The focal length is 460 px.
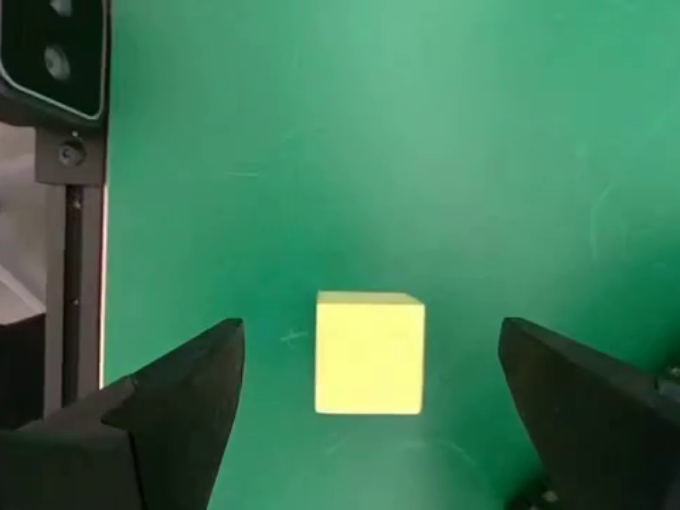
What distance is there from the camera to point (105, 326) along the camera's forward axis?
0.160 meters

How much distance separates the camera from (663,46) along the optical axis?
0.158 metres

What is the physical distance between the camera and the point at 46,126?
0.485 feet

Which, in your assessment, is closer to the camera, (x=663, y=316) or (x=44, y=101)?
(x=44, y=101)

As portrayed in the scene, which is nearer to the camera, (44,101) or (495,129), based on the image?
(44,101)

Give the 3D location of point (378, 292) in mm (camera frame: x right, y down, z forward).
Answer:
(13, 13, 160)

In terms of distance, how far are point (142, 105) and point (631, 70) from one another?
17.0cm

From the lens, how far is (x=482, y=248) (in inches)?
6.31

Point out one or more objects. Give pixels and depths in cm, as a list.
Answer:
- yellow cube (367, 353): 12.9 cm

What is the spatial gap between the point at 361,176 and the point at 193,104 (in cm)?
6.5

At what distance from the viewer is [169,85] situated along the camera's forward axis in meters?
0.159

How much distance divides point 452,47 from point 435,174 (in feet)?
0.146

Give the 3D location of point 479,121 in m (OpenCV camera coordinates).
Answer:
(0.048, -0.046, 0.159)

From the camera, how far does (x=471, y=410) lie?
0.528 ft

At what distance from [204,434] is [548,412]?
6.3 centimetres

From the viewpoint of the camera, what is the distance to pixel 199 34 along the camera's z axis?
0.159 metres

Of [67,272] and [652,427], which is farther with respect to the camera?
[67,272]

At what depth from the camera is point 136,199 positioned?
0.525 ft
